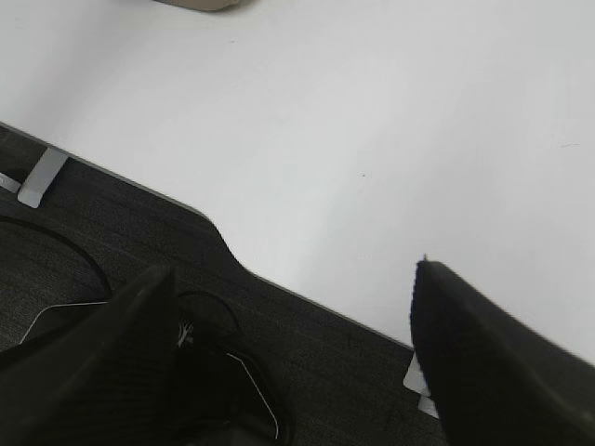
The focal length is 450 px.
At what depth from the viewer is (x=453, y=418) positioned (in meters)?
0.098

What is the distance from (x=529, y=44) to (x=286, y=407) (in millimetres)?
817

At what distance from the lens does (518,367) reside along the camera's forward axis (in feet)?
0.240

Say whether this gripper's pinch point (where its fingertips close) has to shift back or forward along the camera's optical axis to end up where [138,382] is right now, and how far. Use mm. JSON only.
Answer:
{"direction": "back", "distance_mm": 25}

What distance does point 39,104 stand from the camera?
35.1 centimetres

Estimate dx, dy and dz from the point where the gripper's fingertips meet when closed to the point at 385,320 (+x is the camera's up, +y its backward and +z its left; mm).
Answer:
(-44, -156, -53)

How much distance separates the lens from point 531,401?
66 millimetres

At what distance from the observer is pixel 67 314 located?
1.014 metres

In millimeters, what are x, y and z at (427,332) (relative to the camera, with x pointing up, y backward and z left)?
(-30, -111, -31)

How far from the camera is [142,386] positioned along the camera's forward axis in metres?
0.098

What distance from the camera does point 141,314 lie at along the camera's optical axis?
0.316 feet

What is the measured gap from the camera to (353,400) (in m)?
0.921

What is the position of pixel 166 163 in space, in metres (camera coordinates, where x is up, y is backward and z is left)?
(0.031, -0.325, 0.094)

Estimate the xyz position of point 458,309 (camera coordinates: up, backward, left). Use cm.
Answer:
(-2.1, -9.3, -3.2)

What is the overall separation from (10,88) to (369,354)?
797mm

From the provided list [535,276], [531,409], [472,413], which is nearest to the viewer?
[531,409]

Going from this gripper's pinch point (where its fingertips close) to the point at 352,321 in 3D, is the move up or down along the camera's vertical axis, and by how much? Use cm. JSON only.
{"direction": "down", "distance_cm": 4.7}

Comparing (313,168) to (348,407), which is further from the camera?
(348,407)

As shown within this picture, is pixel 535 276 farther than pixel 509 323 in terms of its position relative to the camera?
Yes

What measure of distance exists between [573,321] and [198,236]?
87.7 centimetres

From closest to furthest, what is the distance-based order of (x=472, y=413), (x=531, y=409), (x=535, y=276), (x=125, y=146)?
1. (x=531, y=409)
2. (x=472, y=413)
3. (x=535, y=276)
4. (x=125, y=146)

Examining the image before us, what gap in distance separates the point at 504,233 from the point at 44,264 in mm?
1062

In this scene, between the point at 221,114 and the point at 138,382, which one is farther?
the point at 221,114

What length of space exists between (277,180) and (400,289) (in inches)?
4.26

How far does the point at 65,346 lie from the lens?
0.266ft

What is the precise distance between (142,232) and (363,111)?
86.1cm

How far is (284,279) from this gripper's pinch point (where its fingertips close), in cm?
17.3
